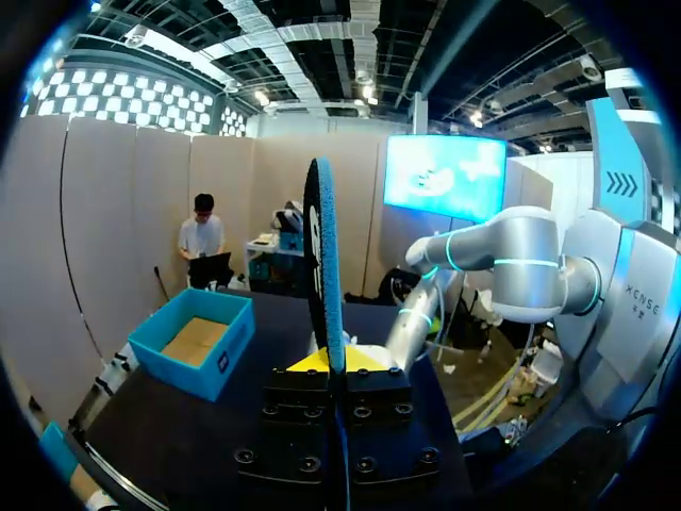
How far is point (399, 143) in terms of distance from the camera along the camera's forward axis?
169.1 cm

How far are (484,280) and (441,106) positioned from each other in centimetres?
488.8

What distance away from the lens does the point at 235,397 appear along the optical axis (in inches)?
19.19

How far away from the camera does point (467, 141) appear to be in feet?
4.19

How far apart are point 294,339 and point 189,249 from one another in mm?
1719

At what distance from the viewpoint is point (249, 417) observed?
0.43 m

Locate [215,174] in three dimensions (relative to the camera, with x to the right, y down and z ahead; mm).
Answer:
(-1390, -977, 2131)

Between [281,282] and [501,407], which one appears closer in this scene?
[501,407]

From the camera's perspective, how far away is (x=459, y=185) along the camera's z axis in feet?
4.75

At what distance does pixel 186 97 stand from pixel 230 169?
172.10 inches

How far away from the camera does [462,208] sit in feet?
4.86

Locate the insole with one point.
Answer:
(325, 257)

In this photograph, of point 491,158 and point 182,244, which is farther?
point 182,244

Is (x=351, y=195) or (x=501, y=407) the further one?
(x=351, y=195)

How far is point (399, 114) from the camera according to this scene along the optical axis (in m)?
5.45

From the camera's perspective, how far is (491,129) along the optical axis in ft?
14.60

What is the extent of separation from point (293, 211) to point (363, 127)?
543.0 cm

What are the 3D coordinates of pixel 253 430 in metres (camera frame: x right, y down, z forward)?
(-0.206, 0.411, 0.401)
